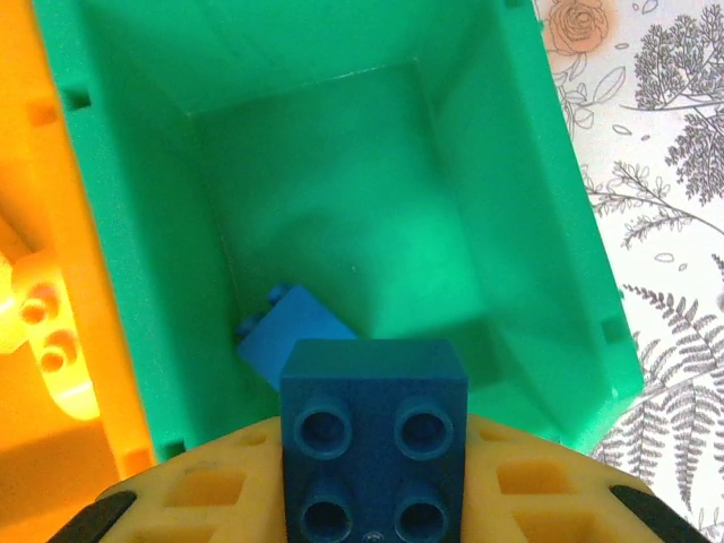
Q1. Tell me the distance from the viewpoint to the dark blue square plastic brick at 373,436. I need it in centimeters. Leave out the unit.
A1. 7.2

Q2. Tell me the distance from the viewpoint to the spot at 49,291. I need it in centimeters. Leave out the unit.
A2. 13.9

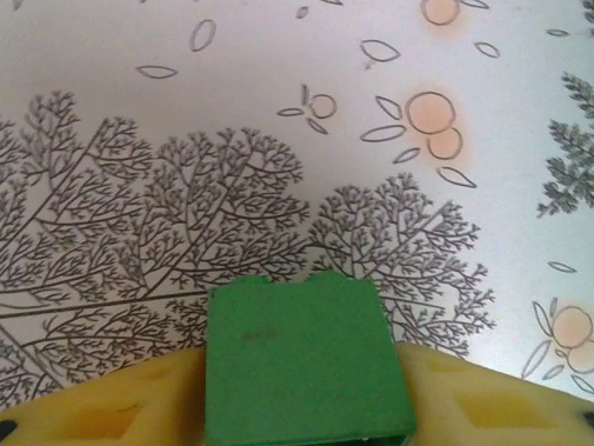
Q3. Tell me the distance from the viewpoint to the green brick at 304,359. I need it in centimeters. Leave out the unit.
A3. 7.7

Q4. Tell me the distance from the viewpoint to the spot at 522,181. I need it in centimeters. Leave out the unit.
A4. 10.6

